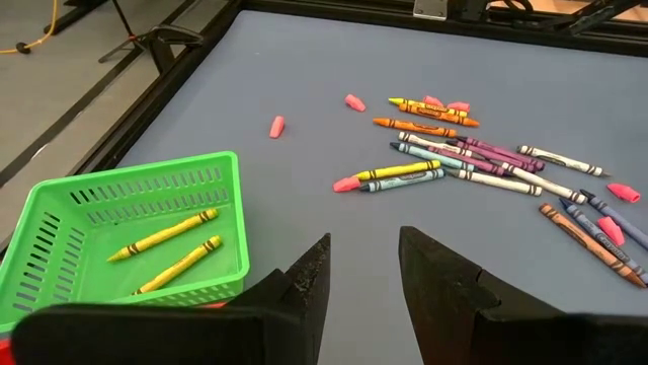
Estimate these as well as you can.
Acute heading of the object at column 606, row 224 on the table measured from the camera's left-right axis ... 67°
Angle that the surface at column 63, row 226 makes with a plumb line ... 14°
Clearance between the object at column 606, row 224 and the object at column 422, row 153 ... 112 millimetres
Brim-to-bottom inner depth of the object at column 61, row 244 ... 54 millimetres
